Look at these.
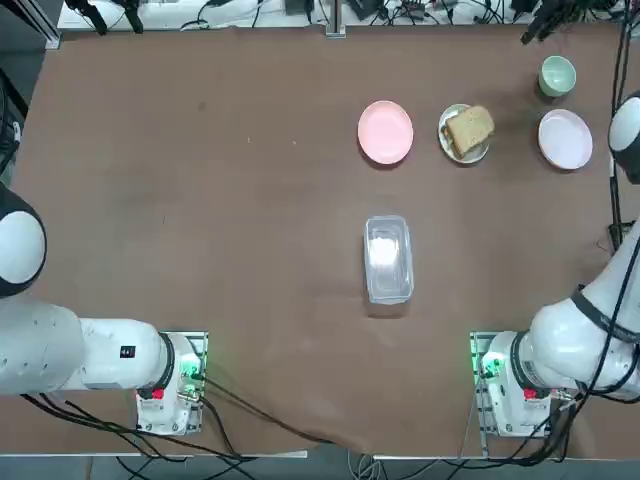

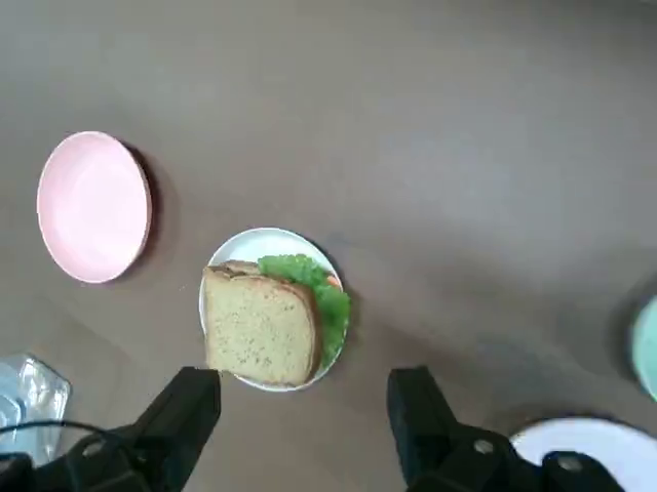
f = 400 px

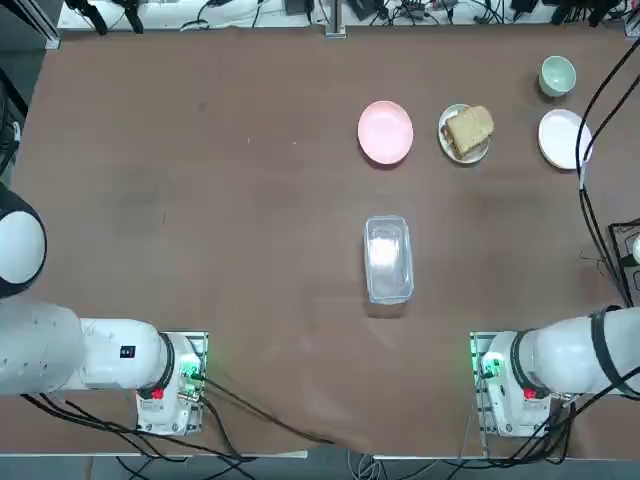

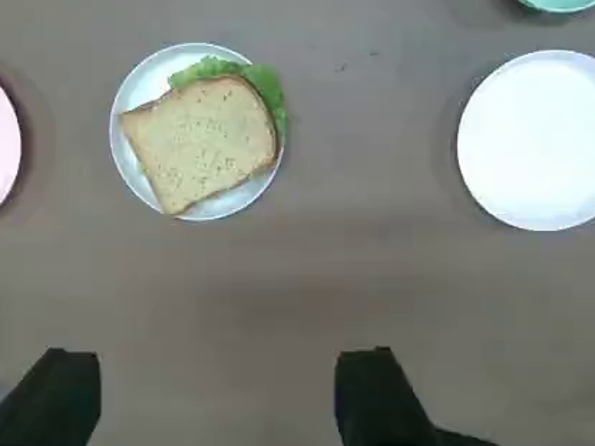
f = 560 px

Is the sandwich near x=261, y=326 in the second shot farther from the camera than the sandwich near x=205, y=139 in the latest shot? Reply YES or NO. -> NO
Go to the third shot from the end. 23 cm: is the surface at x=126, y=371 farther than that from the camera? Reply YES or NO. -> YES
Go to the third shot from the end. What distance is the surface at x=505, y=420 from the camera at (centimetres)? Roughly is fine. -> 38 cm
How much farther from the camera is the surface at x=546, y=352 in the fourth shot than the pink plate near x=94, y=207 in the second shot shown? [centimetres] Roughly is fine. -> 10 cm
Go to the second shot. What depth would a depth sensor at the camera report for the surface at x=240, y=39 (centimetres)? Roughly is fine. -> 46 cm
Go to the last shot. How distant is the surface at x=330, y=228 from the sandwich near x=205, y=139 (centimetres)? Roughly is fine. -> 17 cm
